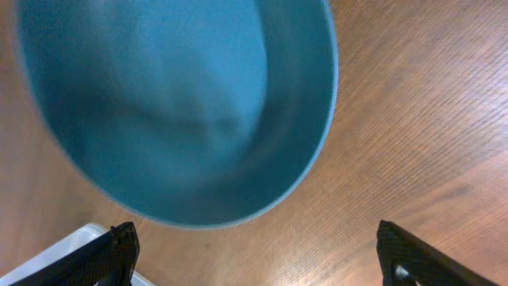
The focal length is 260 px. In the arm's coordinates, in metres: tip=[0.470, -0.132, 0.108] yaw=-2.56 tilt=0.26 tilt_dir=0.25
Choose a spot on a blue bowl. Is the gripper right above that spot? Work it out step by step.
Blue bowl: at (184, 86)
Spot straight below the gripper: (284, 150)
Error right in the picture ≈ -0.083 m
Error up in the picture ≈ 0.037 m
Picture right, in the arm's axes = (cos(yaw), sin(yaw)) = (cos(-2.56), sin(-2.56)) = (-0.836, -0.549)
Picture up, in the arm's axes = (-sin(yaw), cos(yaw)) = (0.549, -0.836)
Move = error right × picture right + error up × picture up = -0.083 × (-0.836, -0.549) + 0.037 × (0.549, -0.836) = (0.090, 0.015) m
New position = tip + move = (0.470, -0.132) + (0.090, 0.015) = (0.560, -0.117) m
Length of the move = √(0.090² + 0.015²) = 0.091 m
Lined up (within 0.02 m)? 0.091 ≥ 0.02, so no
